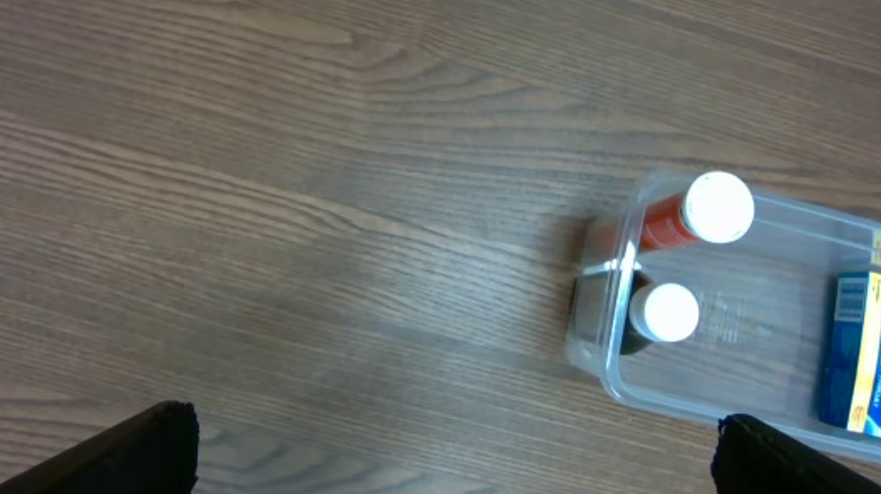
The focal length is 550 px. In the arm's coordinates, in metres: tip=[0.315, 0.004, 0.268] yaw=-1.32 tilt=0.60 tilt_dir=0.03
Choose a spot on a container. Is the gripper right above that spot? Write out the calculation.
Container: at (744, 367)
Going straight down, the gripper lands at: (391, 343)
Gap right in the image ≈ 0.260 m
Gap up in the image ≈ -0.017 m
Image right, in the arm's axes = (cos(yaw), sin(yaw)) = (cos(-1.32), sin(-1.32)) = (0.248, -0.969)
Image up, in the arm's axes = (-sin(yaw), cos(yaw)) = (0.969, 0.248)
Move = gap right × image right + gap up × image up = 0.260 × (0.248, -0.969) + (-0.017) × (0.969, 0.248) = (0.048, -0.256) m
New position = tip + move = (0.315, 0.004) + (0.048, -0.256) = (0.363, -0.252) m
Distance to move = √(0.048² + (-0.256)²) = 0.260 m
Lined up (within 0.02 m)? 0.260 ≥ 0.02, so no
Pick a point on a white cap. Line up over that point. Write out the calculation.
White cap: at (662, 302)
Going straight down, the gripper lands at: (391, 343)
Gap right in the image ≈ 0.132 m
Gap up in the image ≈ 0.028 m
Image right, in the arm's axes = (cos(yaw), sin(yaw)) = (cos(-1.32), sin(-1.32)) = (0.248, -0.969)
Image up, in the arm's axes = (-sin(yaw), cos(yaw)) = (0.969, 0.248)
Move = gap right × image right + gap up × image up = 0.132 × (0.248, -0.969) + 0.028 × (0.969, 0.248) = (0.060, -0.121) m
New position = tip + move = (0.315, 0.004) + (0.060, -0.121) = (0.375, -0.117) m
Distance to move = √(0.060² + (-0.121)²) = 0.135 m
Lined up already (within 0.02 m)? 0.135 ≥ 0.02, so no
